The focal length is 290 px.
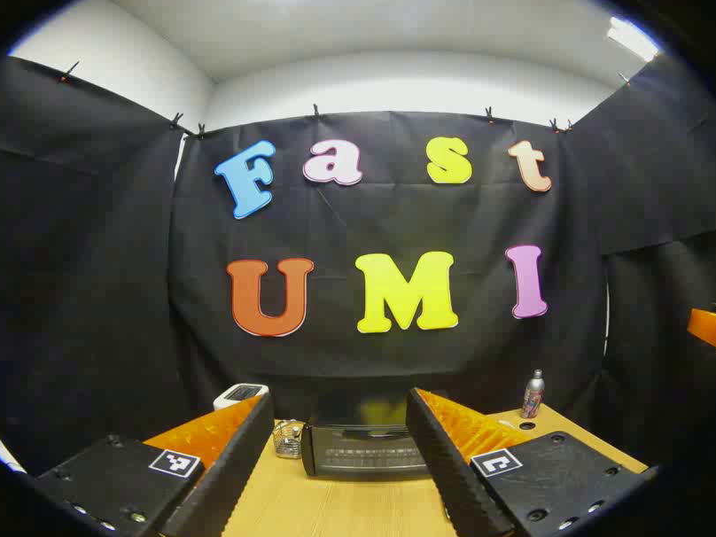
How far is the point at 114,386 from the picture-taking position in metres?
0.568

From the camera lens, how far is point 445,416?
10.7 centimetres

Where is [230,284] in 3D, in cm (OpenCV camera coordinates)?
(-45.7, 6.6, 94.7)

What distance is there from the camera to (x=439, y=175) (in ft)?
3.247

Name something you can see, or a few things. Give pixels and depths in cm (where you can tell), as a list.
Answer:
- light wood-grain table (329,517)
- silver bottle (533,394): 63.2 cm
- black electric oven (364,444): 46.7 cm

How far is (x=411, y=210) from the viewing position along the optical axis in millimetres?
978

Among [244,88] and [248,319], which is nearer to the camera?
[248,319]

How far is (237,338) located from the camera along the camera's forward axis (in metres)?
0.906

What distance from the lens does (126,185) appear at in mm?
692

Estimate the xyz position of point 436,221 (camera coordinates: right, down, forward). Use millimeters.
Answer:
(279, -187, 966)

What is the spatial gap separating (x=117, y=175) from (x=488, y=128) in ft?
4.822

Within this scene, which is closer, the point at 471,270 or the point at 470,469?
the point at 470,469

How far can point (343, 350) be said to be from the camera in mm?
898

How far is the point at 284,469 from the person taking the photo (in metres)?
0.509

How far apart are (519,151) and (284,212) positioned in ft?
3.273

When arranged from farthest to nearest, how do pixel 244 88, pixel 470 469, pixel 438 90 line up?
pixel 244 88 → pixel 438 90 → pixel 470 469

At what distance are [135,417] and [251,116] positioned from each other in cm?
188.5

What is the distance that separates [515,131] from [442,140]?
366mm
